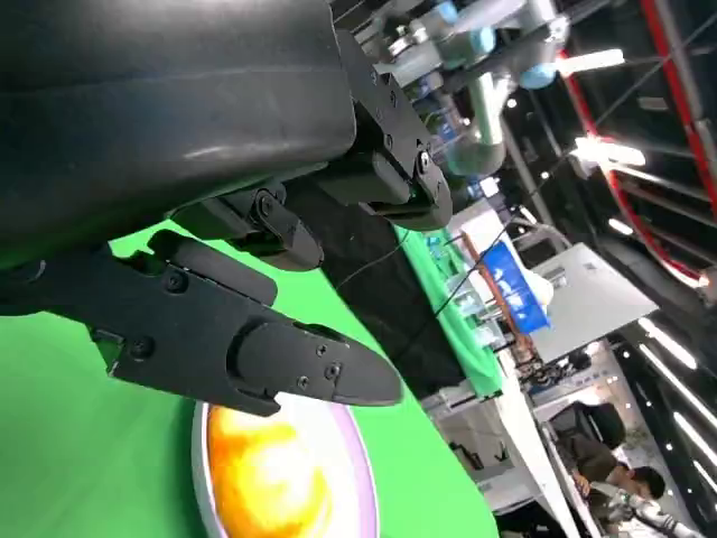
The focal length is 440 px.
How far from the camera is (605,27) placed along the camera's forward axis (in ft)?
15.694

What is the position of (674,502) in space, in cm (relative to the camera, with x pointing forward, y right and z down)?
(527.8, 375.5, 282.0)

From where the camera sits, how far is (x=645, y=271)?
560.1cm

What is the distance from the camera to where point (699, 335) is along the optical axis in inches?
192.40

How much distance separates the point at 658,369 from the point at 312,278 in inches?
234.62

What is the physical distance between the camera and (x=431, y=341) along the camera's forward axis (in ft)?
3.353

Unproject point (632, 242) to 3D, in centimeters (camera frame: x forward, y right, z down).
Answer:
(592.4, 362.3, -38.1)

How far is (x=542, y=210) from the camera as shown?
6.040 m

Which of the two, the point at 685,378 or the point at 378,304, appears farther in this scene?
the point at 685,378

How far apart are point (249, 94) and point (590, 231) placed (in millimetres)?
6789

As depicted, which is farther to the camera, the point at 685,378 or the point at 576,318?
the point at 685,378

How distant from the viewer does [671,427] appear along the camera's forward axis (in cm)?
529.3

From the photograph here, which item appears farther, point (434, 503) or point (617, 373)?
point (617, 373)

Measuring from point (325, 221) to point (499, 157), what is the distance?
857 millimetres

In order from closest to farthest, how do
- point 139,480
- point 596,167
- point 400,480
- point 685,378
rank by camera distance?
point 139,480
point 400,480
point 685,378
point 596,167

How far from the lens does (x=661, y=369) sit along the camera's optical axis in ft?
16.958

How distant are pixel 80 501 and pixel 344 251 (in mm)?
794

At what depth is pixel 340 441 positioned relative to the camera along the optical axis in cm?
39.1

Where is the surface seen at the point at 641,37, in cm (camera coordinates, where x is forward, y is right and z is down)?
(445.9, 283.0, -239.5)

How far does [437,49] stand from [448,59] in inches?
1.97

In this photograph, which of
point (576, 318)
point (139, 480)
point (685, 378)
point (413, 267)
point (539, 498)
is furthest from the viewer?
point (685, 378)

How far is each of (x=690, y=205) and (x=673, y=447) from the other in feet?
9.631

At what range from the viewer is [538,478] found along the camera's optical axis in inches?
44.34
